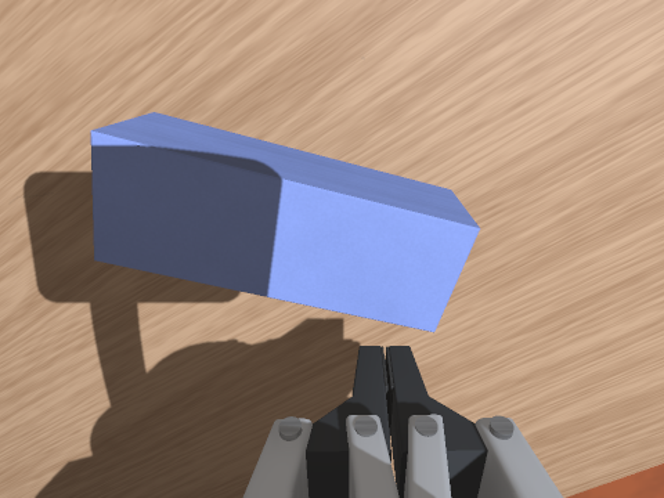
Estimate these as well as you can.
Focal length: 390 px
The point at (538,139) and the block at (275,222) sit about 83 millimetres from each other.
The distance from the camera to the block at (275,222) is 96 millimetres.
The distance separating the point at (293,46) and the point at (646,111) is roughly 104 millimetres.
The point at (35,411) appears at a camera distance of 174 millimetres.
